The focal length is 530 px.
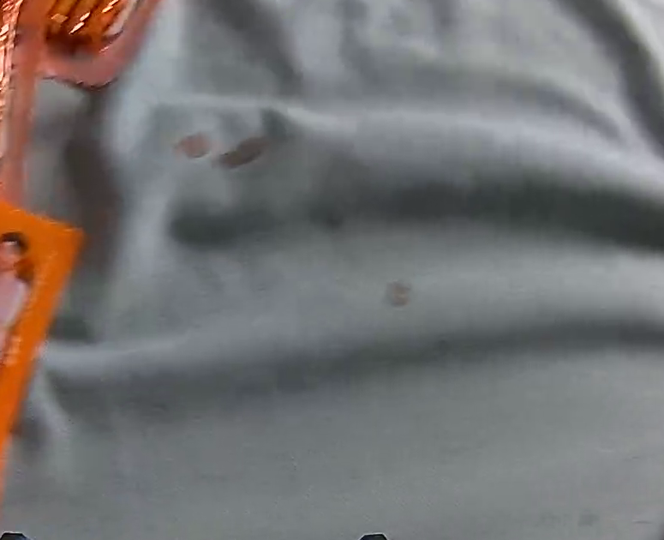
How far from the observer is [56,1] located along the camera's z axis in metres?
0.150

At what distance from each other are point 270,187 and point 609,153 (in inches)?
4.74

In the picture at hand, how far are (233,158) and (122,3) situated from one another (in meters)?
0.067

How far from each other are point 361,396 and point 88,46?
13.4 cm

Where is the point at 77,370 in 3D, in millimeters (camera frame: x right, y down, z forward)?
(-69, 26, 135)

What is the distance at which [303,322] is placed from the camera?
14.8 centimetres

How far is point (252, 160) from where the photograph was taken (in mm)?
152

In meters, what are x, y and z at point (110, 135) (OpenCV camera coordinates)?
(-0.061, -0.041, 0.146)

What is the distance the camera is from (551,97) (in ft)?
0.567

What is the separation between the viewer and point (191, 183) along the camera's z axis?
0.148 m

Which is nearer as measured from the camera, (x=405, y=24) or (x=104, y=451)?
(x=104, y=451)

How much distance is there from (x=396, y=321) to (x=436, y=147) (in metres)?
0.055

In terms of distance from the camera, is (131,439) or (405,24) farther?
(405,24)

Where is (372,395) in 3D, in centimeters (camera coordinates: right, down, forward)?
(1.2, 3.4, 14.9)

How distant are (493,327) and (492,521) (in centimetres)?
5.9

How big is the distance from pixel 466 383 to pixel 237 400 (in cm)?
6.7

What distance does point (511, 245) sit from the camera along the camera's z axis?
0.162m

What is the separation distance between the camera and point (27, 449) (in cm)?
12.8

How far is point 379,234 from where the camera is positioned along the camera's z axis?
155 mm

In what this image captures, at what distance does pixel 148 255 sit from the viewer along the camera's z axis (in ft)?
0.470
